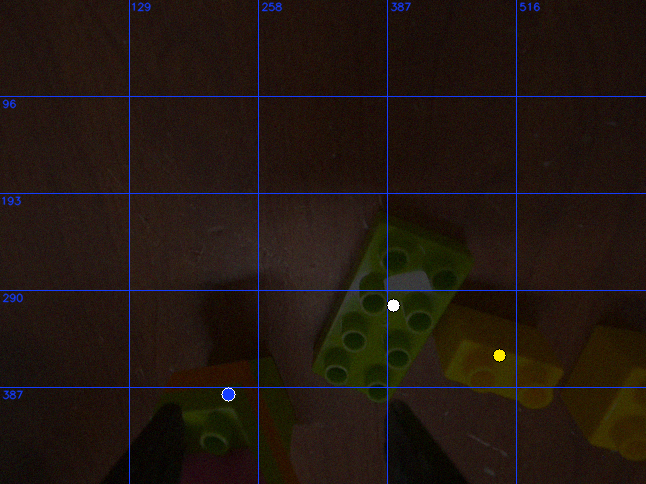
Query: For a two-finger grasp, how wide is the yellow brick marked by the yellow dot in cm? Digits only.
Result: 2.5
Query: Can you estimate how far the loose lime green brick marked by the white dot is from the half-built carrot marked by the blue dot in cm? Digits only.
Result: 6.1
